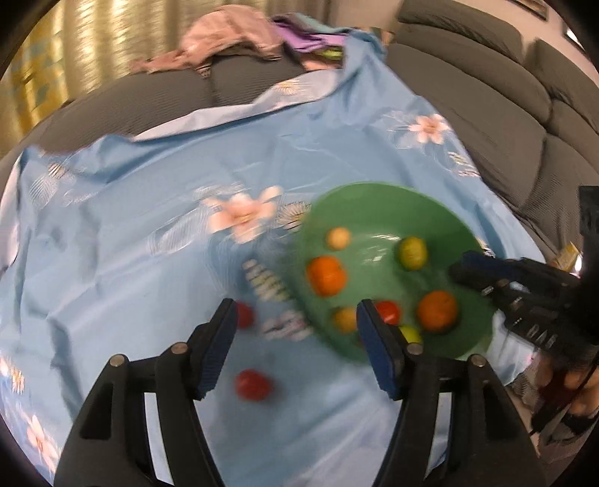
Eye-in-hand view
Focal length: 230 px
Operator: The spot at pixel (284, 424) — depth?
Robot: Roughly 15.1 cm from the viewpoint.
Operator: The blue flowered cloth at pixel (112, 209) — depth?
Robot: Roughly 29.2 cm from the viewpoint.
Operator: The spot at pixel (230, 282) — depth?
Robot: Roughly 23.5 cm from the viewpoint.
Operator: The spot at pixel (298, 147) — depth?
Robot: Roughly 42.3 cm from the viewpoint.
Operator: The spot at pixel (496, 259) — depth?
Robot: Roughly 14.4 cm from the viewpoint.
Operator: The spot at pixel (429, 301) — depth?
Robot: Roughly 20.4 cm from the viewpoint.
